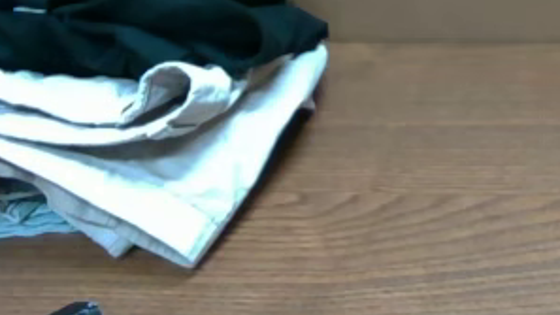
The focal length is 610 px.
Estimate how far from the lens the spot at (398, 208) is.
38.8cm

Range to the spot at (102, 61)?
39.9cm

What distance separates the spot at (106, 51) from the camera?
39.6cm

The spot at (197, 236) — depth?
35.6cm

